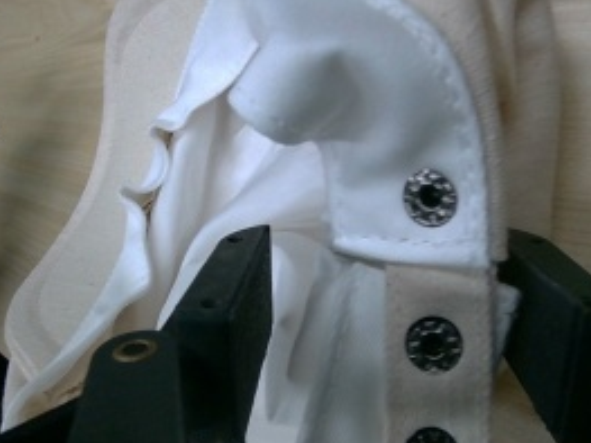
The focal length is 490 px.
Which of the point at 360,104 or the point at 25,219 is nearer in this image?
the point at 360,104

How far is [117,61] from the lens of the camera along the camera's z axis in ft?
0.809

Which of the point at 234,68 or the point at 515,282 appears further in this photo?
the point at 234,68

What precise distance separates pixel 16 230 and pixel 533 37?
35.8 cm

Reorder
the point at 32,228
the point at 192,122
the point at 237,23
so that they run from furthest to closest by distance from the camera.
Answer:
the point at 32,228 > the point at 192,122 > the point at 237,23

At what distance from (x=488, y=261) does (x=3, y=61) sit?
46.6cm

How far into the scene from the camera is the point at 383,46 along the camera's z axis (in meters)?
0.071

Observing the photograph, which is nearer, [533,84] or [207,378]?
[207,378]

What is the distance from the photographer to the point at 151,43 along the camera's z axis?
8.87 inches

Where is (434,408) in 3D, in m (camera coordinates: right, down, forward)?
(0.023, 0.031, 0.079)

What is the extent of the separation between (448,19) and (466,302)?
0.044 metres

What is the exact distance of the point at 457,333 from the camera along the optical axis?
3.09 inches

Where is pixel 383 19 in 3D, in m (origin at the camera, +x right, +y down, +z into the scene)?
(0.013, -0.029, 0.070)

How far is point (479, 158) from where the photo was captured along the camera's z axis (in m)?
0.071

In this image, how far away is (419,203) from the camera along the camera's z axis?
7.9 cm

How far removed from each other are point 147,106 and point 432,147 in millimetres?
191

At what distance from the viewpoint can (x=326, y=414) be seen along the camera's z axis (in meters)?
0.092

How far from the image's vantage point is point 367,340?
8.9cm

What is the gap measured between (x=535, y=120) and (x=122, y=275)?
0.159 m

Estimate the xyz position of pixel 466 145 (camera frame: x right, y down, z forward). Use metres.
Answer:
(0.026, -0.011, 0.071)

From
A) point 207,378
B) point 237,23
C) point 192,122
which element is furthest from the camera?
point 192,122

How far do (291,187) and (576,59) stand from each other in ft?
0.308

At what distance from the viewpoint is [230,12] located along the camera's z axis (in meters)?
0.186
